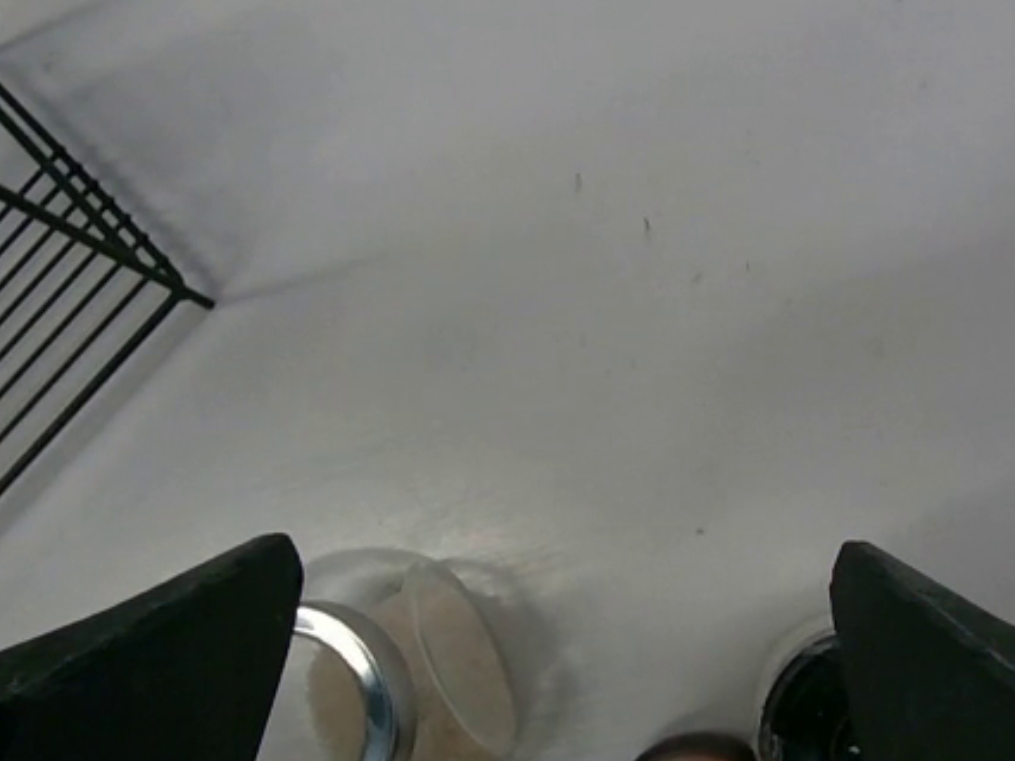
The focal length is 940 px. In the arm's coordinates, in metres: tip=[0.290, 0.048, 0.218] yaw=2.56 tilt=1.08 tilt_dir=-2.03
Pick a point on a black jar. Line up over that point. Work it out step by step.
Black jar: at (814, 740)
Spot straight below the gripper: (710, 600)
Error right in the picture ~ 0.036 m
Error up in the picture ~ -0.037 m
Picture right, in the arm's axes = (cos(yaw), sin(yaw)) = (cos(2.56), sin(2.56)) = (-0.836, 0.549)
Picture up, in the arm's axes = (-sin(yaw), cos(yaw)) = (-0.549, -0.836)
Move = error right * picture right + error up * picture up = 0.036 * (-0.836, 0.549) + (-0.037) * (-0.549, -0.836) = (-0.010, 0.051) m
Target = tip + move = (0.290, 0.048) + (-0.010, 0.051) = (0.280, 0.099) m
Length of the move = sqrt((-0.010)**2 + 0.051**2) = 0.052 m
Lined up before moving (within 0.02 m)? 0.052 >= 0.02, so no
